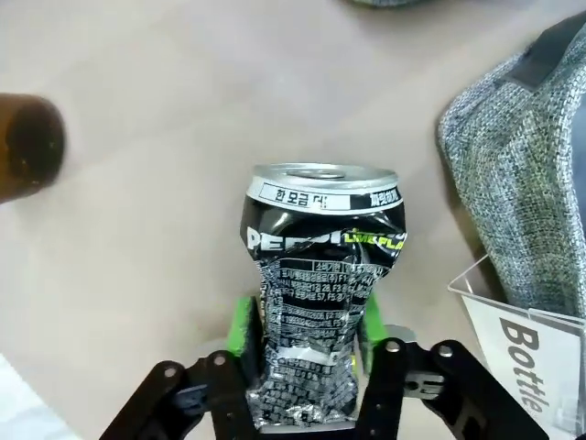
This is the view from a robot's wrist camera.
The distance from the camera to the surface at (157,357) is 6.8in.
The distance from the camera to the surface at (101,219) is 6.0in.
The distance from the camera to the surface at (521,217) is 4.0in.
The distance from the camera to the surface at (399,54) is 5.3in.
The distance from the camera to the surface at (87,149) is 5.6in.
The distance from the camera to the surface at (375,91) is 5.4in.
